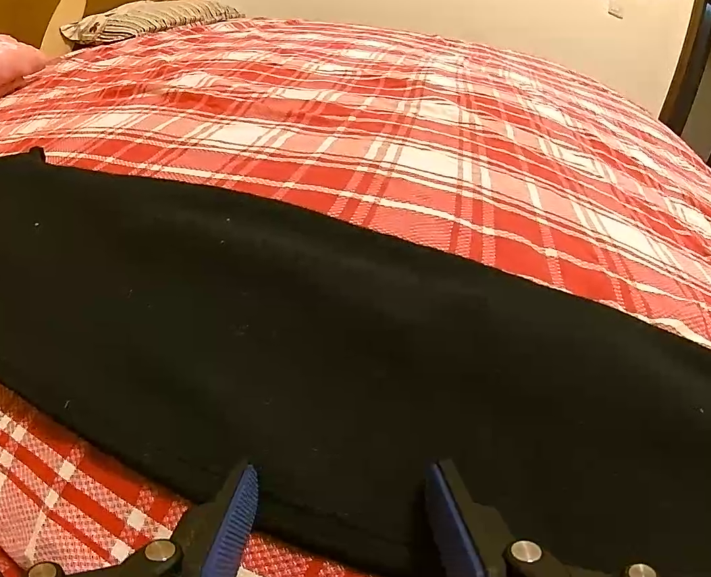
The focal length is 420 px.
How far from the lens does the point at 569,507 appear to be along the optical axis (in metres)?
0.106

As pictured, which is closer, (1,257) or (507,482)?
(507,482)

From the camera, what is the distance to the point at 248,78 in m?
0.490

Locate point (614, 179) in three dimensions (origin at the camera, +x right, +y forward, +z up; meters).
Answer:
(0.277, 0.376, 0.130)

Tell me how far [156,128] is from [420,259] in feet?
0.985

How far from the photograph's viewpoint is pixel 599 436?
0.121m

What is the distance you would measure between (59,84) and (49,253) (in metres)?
0.674

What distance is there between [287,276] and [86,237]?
120 mm

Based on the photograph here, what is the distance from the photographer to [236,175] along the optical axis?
0.270 metres

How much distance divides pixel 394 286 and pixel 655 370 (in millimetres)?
118

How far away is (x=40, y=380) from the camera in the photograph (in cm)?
13.3

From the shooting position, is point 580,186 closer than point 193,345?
No

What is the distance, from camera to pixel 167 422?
0.415ft

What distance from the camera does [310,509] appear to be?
107 millimetres

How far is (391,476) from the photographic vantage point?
0.378ft

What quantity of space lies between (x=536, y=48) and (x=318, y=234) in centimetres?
229.6

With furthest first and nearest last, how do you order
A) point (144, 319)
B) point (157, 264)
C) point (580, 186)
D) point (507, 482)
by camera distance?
point (580, 186) → point (157, 264) → point (144, 319) → point (507, 482)

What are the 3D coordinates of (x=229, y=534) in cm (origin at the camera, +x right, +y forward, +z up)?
(-2.9, 7.9, -5.5)

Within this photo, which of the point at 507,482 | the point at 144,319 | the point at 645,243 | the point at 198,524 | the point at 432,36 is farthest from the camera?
the point at 432,36

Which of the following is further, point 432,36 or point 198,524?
point 432,36

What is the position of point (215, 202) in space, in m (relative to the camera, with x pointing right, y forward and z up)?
(-0.073, 0.207, 0.048)

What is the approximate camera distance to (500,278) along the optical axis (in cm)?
17.4

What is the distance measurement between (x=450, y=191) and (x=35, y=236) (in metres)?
0.259
